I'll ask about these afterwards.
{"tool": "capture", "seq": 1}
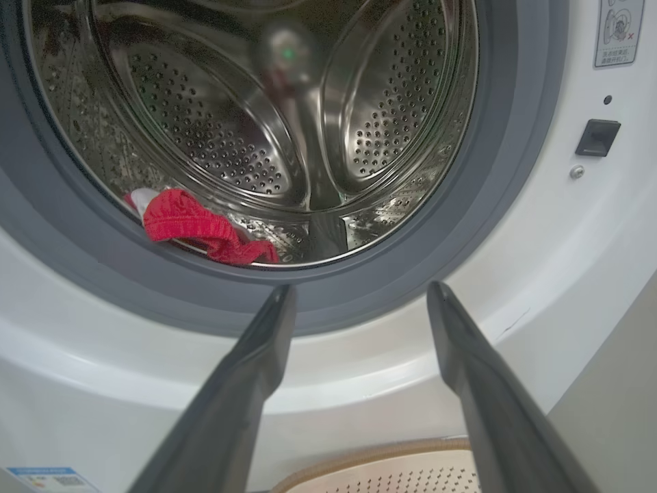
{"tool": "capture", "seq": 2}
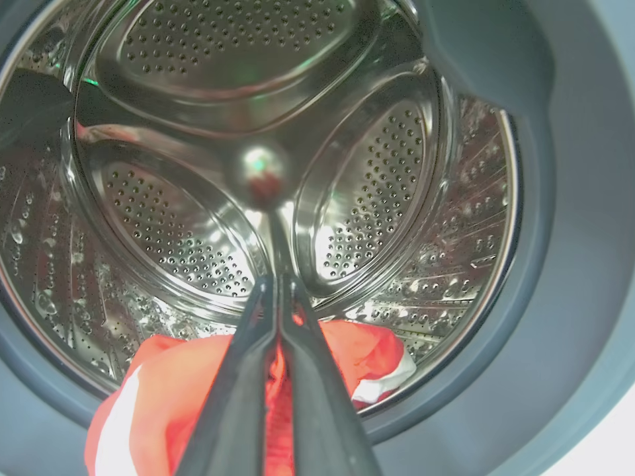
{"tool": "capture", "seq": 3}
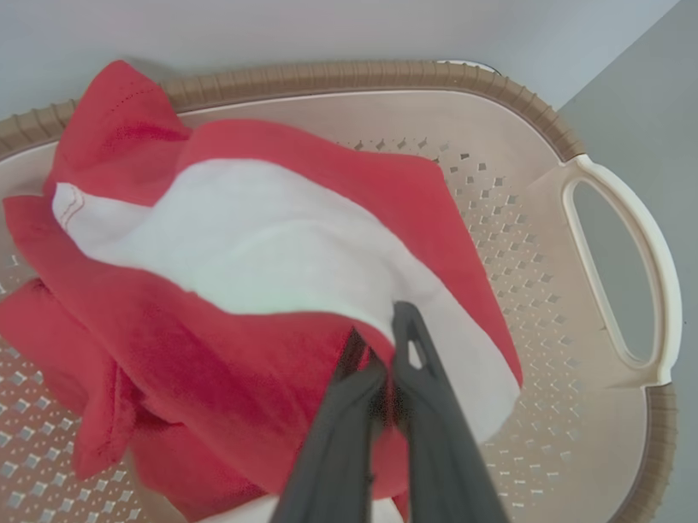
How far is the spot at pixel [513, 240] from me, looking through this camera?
Estimated at 22.3 cm.

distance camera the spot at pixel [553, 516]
Its depth is about 19.4 cm.

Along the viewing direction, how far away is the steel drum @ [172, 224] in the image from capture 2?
44.1 cm from the camera.

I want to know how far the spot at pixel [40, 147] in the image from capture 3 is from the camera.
Depth: 15.5 cm.

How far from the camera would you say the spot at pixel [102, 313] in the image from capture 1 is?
Close to 24.9 cm.

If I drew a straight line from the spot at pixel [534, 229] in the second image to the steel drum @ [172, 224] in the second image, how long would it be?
Roughly 41.1 cm.

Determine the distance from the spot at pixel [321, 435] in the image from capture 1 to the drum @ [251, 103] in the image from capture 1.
It's about 43.1 cm.

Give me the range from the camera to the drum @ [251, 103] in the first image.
48.7 cm, roughly.

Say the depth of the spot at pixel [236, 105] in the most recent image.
That's 16.9 cm.

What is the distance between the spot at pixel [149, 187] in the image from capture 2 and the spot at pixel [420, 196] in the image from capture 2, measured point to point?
37.5 cm or so.

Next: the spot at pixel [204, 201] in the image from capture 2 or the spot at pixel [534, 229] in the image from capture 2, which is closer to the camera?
Should be the spot at pixel [534, 229] in the image from capture 2.

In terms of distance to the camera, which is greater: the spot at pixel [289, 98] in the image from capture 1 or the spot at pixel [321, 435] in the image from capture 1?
That would be the spot at pixel [289, 98] in the image from capture 1.

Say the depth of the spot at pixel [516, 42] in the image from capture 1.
Around 16.0 cm.

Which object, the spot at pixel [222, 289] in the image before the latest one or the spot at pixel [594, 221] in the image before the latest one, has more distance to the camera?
The spot at pixel [222, 289] in the image before the latest one, it's more distant.

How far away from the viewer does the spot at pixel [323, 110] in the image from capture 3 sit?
Its depth is about 18.1 cm.

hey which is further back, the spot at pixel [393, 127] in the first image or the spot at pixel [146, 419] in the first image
The farther one is the spot at pixel [393, 127] in the first image.

